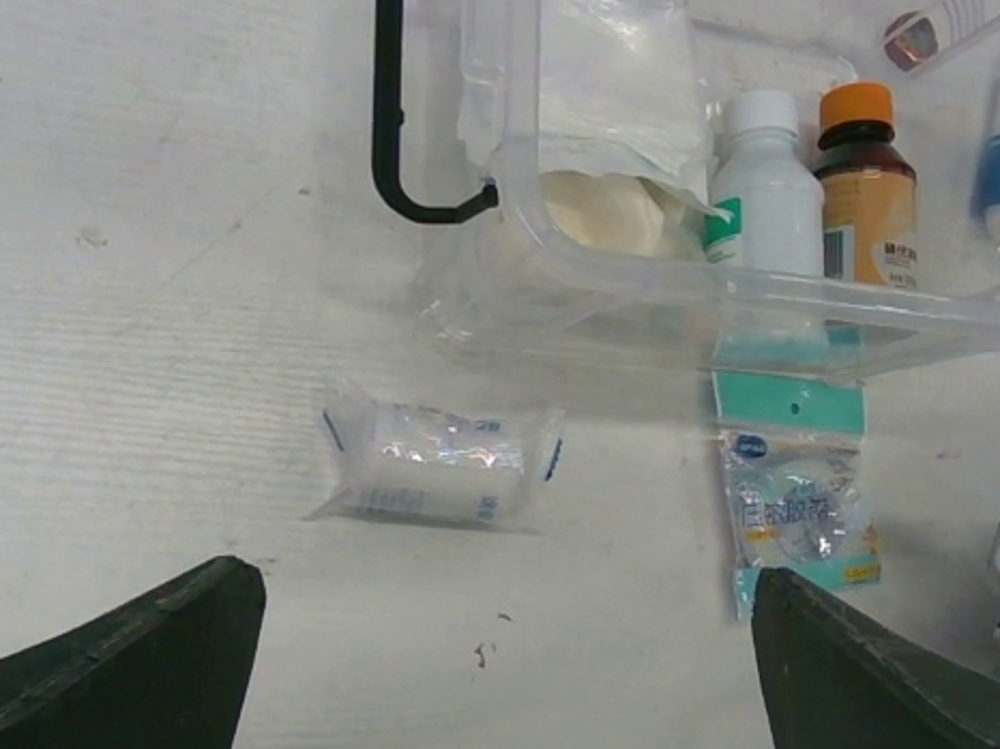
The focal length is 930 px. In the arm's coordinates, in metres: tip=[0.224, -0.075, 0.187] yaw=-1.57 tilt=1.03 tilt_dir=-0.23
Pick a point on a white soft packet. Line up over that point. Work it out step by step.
White soft packet: pixel (440, 466)
Where the gripper would land: (332, 574)
Error right in the picture ≈ 0.029 m
Error up in the picture ≈ 0.035 m
Picture right, in the arm's axes = (cos(yaw), sin(yaw)) = (cos(-1.57), sin(-1.57)) = (0.001, -1.000)
Picture up, in the arm's axes = (-sin(yaw), cos(yaw)) = (1.000, 0.001)
Move = error right × picture right + error up × picture up = 0.029 × (0.001, -1.000) + 0.035 × (1.000, 0.001) = (0.035, -0.029) m
Target = tip + move = (0.224, -0.075) + (0.035, -0.029) = (0.259, -0.104) m
Distance to move = √(0.035² + (-0.029)²) = 0.045 m
Lined up before the move (within 0.02 m)? 0.045 ≥ 0.02, so no
